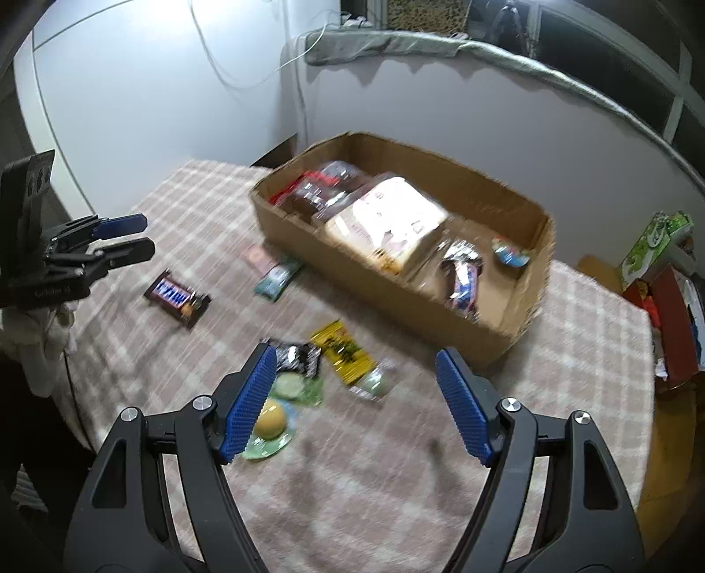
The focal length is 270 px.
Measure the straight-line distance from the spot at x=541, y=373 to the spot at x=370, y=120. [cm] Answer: Around 69.1 cm.
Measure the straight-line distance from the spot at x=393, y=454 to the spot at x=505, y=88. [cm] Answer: Around 67.7 cm.
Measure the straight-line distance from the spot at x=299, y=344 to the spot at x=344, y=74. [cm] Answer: Around 68.1 cm.
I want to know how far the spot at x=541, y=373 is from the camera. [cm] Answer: Around 18.3 cm.
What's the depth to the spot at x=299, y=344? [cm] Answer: Around 20.2 cm.
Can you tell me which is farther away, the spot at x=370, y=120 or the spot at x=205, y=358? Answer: The spot at x=370, y=120.
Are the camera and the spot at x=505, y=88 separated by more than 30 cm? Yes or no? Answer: Yes.
